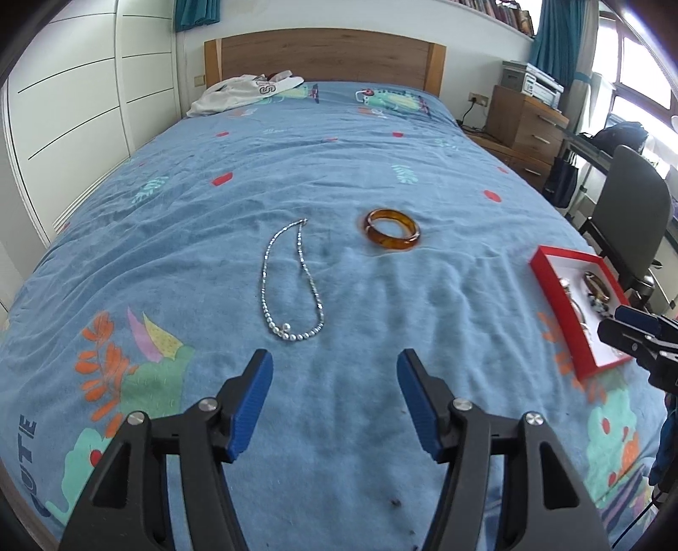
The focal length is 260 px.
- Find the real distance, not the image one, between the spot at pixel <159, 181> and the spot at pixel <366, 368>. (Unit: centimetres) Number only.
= 54.7
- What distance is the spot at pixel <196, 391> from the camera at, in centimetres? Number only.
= 18.7
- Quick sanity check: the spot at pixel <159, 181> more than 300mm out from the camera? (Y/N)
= Y
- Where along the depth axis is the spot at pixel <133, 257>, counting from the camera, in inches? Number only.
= 10.8
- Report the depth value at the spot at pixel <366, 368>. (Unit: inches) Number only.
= 8.4
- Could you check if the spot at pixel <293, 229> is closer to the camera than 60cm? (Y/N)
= Y
